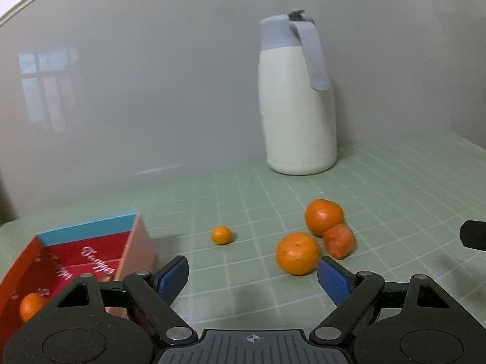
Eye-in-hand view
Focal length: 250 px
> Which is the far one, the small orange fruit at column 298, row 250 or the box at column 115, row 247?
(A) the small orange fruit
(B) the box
(B)
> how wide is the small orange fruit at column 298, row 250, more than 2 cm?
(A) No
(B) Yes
(B)
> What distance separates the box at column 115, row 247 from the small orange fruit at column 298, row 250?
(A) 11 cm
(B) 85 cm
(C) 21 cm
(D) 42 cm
(C)
